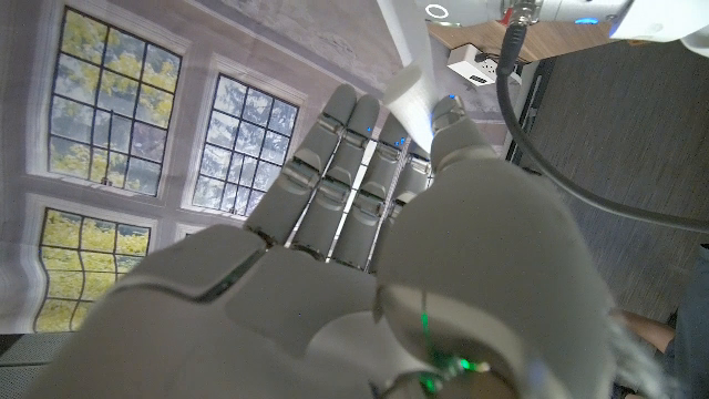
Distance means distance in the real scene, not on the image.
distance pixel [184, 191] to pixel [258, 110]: 22.9cm.
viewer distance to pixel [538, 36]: 56.8cm.
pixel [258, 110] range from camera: 54.5cm.
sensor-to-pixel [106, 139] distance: 46.8cm.
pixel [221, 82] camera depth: 50.8cm.
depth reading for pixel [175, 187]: 53.0cm.
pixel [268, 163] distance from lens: 58.2cm.
